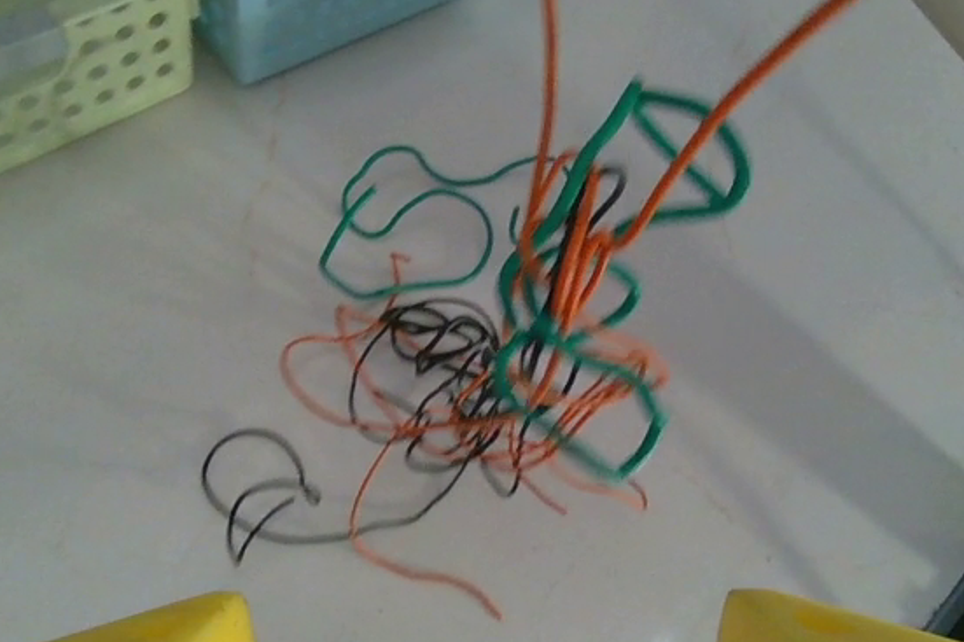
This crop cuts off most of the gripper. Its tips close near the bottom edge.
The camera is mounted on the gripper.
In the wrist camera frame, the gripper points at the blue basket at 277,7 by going up.
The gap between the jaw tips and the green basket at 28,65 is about 10.2 inches.
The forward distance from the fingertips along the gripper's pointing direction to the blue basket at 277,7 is 10.5 inches.
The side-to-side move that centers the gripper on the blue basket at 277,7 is 3.5 inches left.
